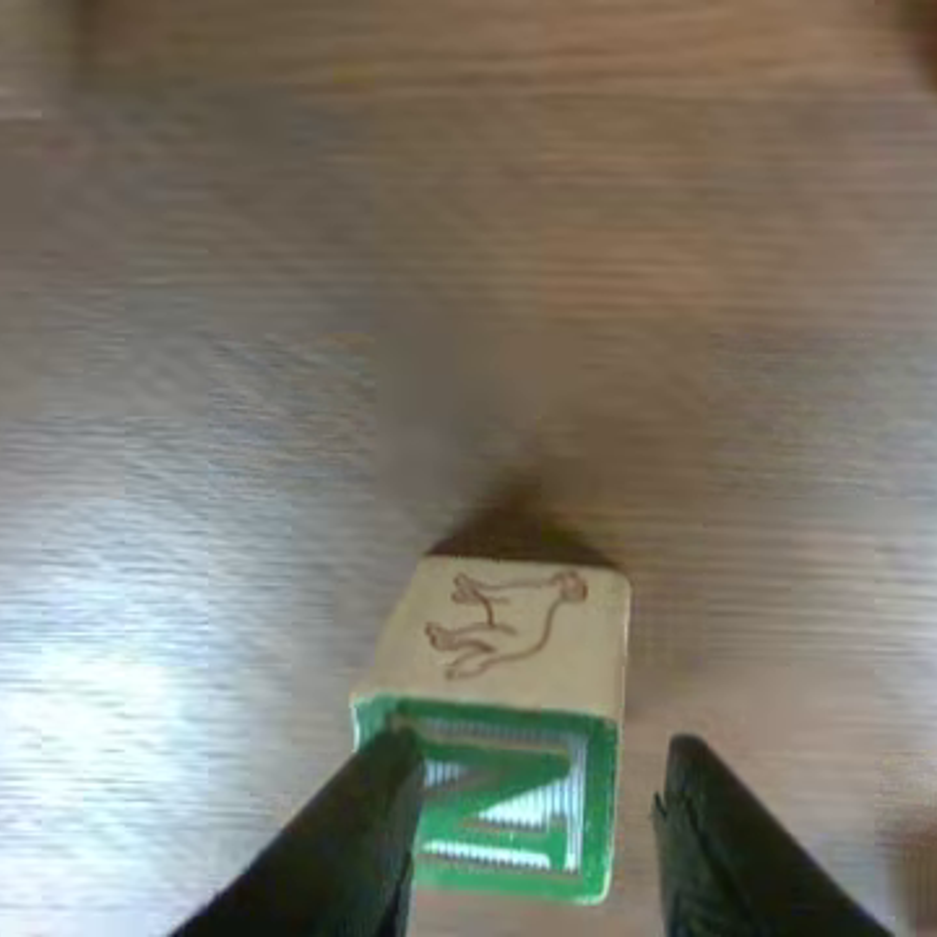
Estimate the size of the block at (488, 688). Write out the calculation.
Physical span: about 4.0 cm
Endpoints: (475, 887), (497, 560)
Span in pixels = sqrt((497 - 475)^2 + (887 - 560)^2) = 328 px
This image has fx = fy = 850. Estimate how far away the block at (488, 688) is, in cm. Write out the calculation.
Depth = focal length * physical span / span in pixels = 850 * 4.0 / 328 = 10.4 cm
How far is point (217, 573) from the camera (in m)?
0.125
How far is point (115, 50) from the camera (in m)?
0.097
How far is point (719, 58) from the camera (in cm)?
9.0
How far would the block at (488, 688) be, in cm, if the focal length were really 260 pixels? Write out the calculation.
Depth = focal length * physical span / span in pixels = 260 * 4.0 / 328 = 3.2 cm
